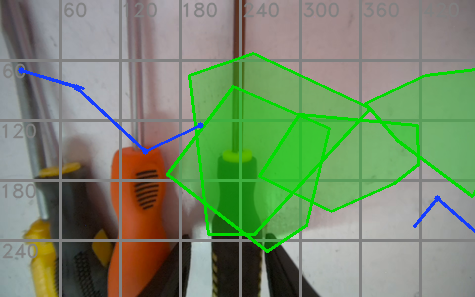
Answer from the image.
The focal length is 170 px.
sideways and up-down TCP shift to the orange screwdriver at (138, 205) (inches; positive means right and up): [-1.6, +1.4]
